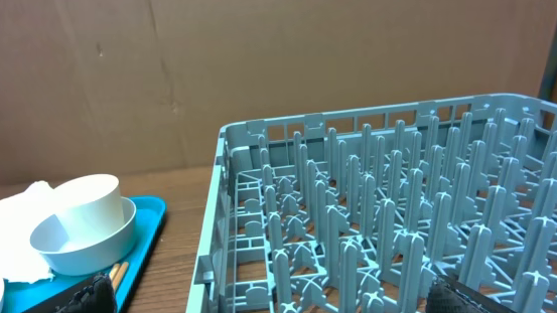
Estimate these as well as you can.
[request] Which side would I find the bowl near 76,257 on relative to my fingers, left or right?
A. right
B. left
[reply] B
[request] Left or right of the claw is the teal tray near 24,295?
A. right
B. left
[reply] B
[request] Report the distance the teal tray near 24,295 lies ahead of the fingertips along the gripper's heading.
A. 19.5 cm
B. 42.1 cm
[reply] A
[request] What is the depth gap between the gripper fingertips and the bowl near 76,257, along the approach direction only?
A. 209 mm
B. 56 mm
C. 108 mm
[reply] A
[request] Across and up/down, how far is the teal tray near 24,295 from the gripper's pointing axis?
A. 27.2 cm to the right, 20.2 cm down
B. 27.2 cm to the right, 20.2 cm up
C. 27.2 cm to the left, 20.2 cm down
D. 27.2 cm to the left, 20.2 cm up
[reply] C
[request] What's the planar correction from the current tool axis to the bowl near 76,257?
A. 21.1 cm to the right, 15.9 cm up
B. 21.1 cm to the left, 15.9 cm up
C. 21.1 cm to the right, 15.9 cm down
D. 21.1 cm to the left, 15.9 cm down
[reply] D
